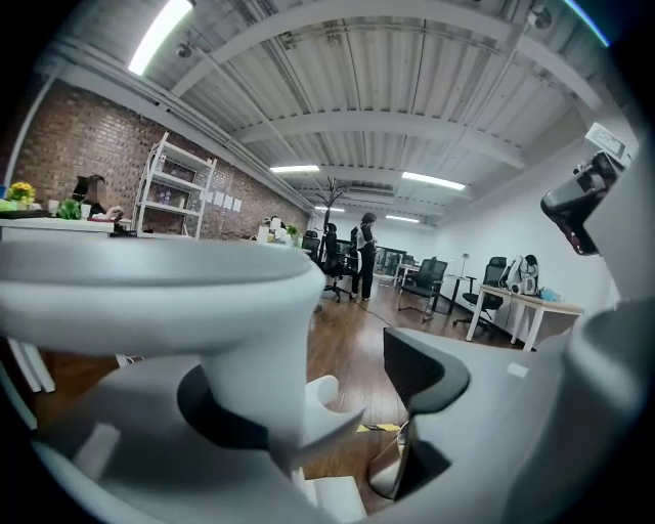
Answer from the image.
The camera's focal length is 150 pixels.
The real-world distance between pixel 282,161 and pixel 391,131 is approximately 3.07 m.
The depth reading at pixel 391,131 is 1.82 m.
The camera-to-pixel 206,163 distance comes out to 1.92 m.
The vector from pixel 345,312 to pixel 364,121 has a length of 2.83 m.
